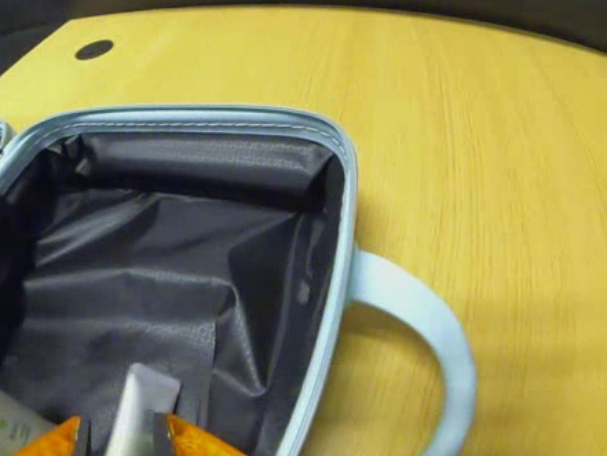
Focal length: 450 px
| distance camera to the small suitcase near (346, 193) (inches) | 8.6 |
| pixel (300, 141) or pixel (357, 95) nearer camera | pixel (300, 141) |
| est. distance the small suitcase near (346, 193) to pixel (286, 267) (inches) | 3.2 |
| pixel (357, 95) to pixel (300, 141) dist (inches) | 6.8 |
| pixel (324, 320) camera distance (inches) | 7.1 |
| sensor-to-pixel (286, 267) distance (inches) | 10.9 |
